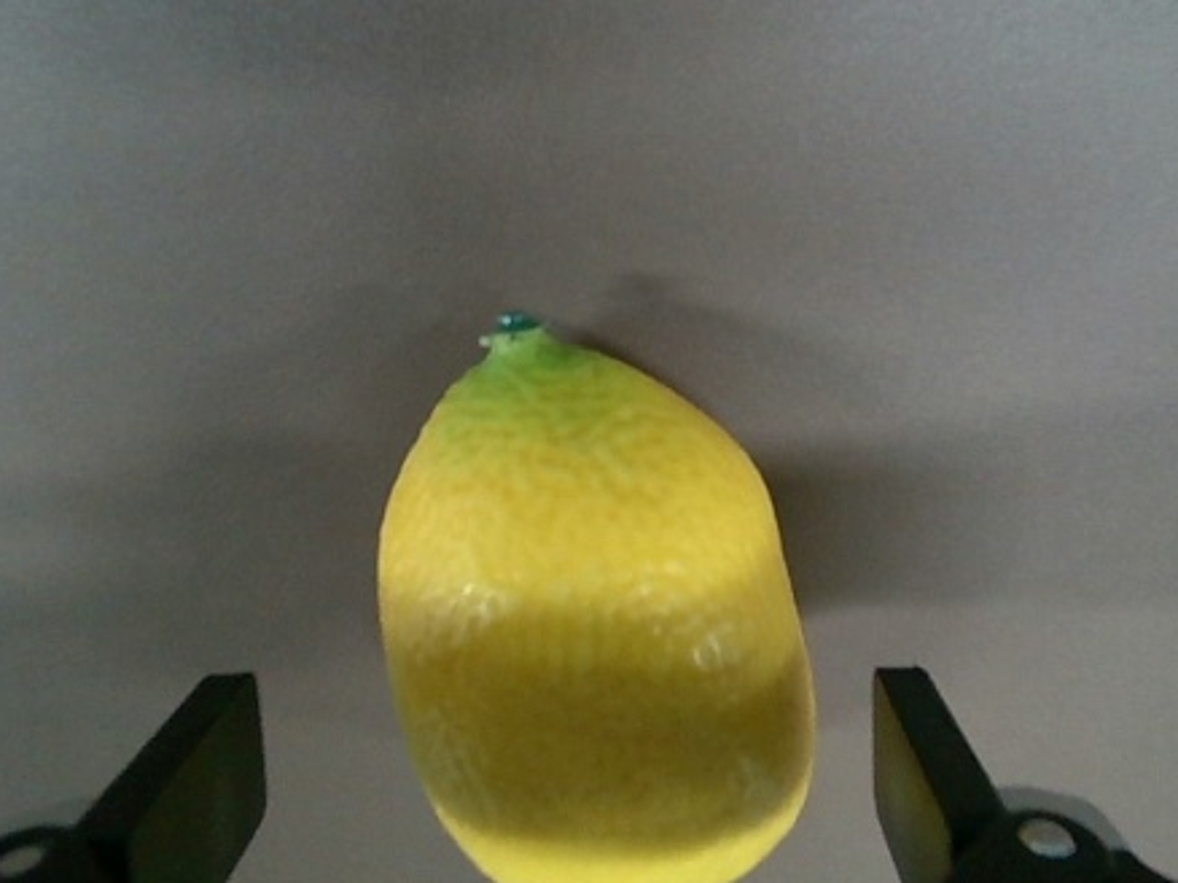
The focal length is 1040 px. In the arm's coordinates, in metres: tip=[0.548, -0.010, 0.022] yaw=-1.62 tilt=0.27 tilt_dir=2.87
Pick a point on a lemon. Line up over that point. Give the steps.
Lemon: pixel (593, 623)
Where the gripper would land: (570, 684)
Gap right in the image ≈ 0.006 m
Gap up in the image ≈ 0.029 m
Image right, in the arm's axes = (cos(yaw), sin(yaw)) = (cos(-1.62), sin(-1.62)) = (-0.049, -0.999)
Image up, in the arm's axes = (-sin(yaw), cos(yaw)) = (0.999, -0.049)
Move = gap right * image right + gap up * image up = 0.006 * (-0.049, -0.999) + 0.029 * (0.999, -0.049) = (0.029, -0.007) m
New position = tip + move = (0.548, -0.010) + (0.029, -0.007) = (0.577, -0.017) m
Length of the move = sqrt(0.029^2 + (-0.007)^2) = 0.030 m
Lined up before the move (within 0.02 m)? 0.030 >= 0.02, so no
